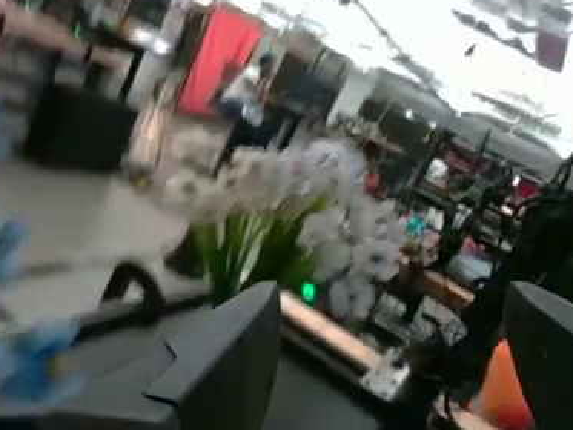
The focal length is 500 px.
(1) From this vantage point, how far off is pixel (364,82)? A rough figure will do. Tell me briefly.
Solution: About 535 centimetres.
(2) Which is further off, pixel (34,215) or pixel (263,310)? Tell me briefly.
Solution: The more distant is pixel (34,215).
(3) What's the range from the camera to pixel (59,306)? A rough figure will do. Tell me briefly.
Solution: I'd say 235 centimetres.
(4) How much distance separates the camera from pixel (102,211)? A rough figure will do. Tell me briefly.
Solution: It's about 349 centimetres away.
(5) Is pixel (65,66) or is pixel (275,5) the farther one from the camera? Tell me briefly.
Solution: Pixel (275,5) is the more distant one.
